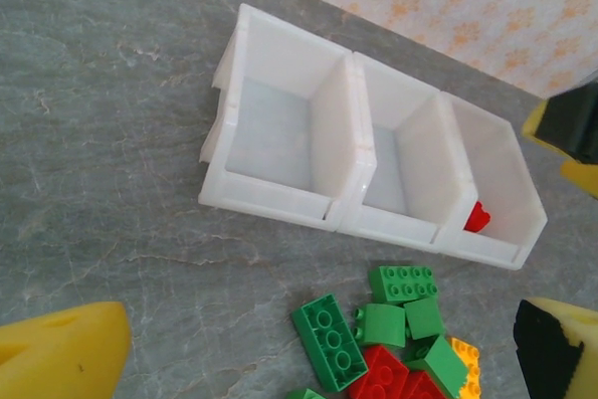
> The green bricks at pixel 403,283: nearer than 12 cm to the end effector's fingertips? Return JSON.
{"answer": false}
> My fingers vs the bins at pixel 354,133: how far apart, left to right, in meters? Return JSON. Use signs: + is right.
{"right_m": 0.030}
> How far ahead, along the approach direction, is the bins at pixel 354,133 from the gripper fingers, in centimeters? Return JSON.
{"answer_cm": 25.4}
